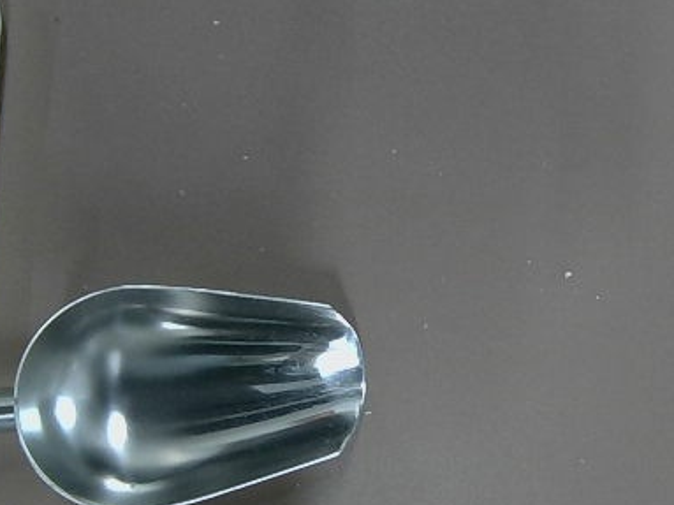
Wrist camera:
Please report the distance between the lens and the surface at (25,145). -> About 39.8 cm from the camera.
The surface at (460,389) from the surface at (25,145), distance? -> About 23.4 cm apart.
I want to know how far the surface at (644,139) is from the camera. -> Depth: 37.1 cm.
